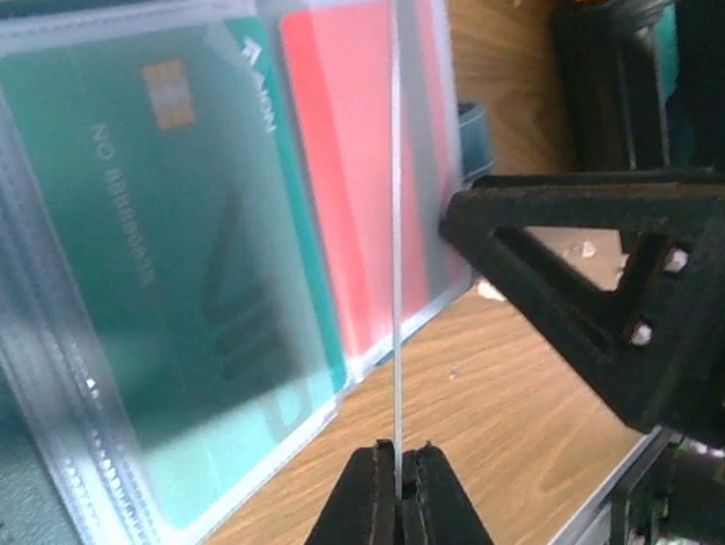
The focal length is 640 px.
Need to know the nearer one: the teal-green card at (187, 285) or the red card at (350, 155).
Answer:
teal-green card
Between the point at (686, 334) and the point at (221, 43), which is further from where the shot was taken?
Answer:
point at (686, 334)
Where along the depth axis is the point at (421, 176), counting from the camera (centimeters)? Number only.
Answer:
17.4
distance from camera to the point at (581, 148) (centimeters)? Number only.
Answer:
29.4
Find the depth of the point at (138, 12). Report lengths in centimeters. Number only.
Answer:
10.6
Camera distance of the point at (516, 233) (centimeters)? Number only.
Answer:
19.0
Let me know the depth of the point at (724, 197). Report lengths in centimeters. Number only.
Answer:
14.5
